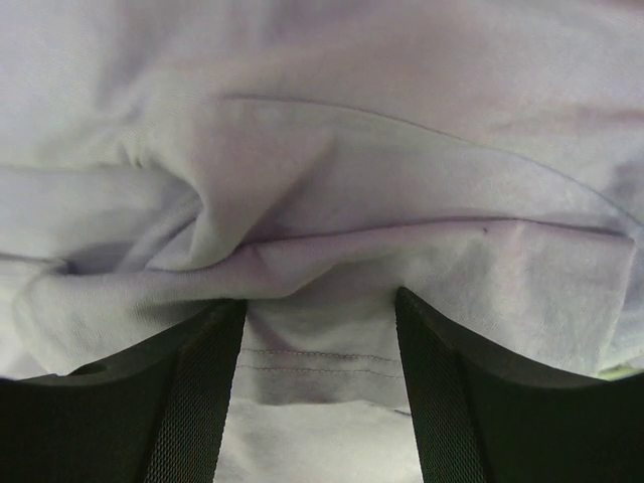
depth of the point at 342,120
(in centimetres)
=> 12.7 centimeters.
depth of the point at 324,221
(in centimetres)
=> 14.3 centimeters.
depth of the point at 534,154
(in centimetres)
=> 13.4 centimeters.
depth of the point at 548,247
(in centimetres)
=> 14.4 centimeters.
